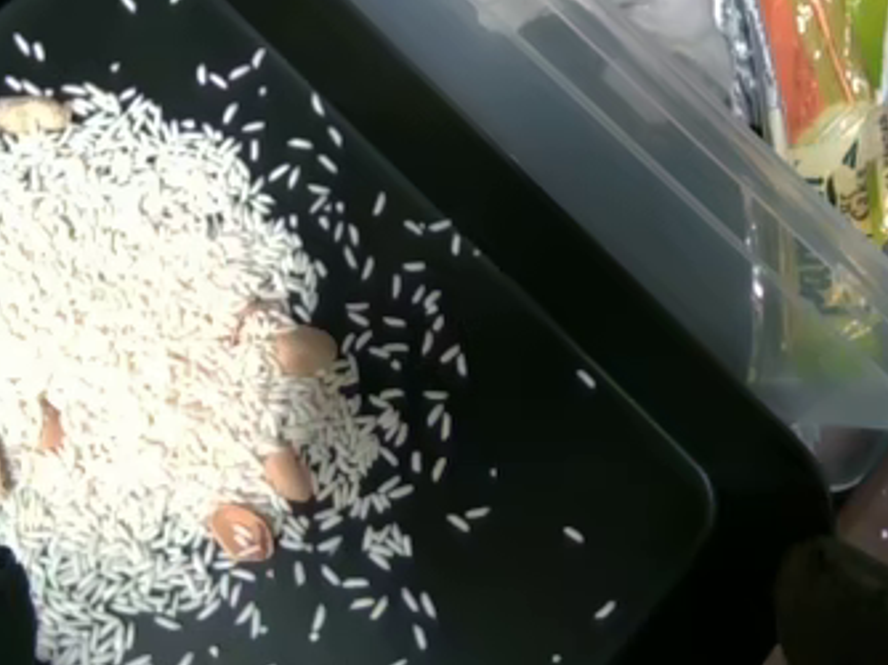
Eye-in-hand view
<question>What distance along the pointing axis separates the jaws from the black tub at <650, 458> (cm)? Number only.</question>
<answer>13.1</answer>
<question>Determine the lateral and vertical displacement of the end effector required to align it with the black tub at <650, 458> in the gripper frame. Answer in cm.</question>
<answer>7.2 to the right and 8.2 down</answer>
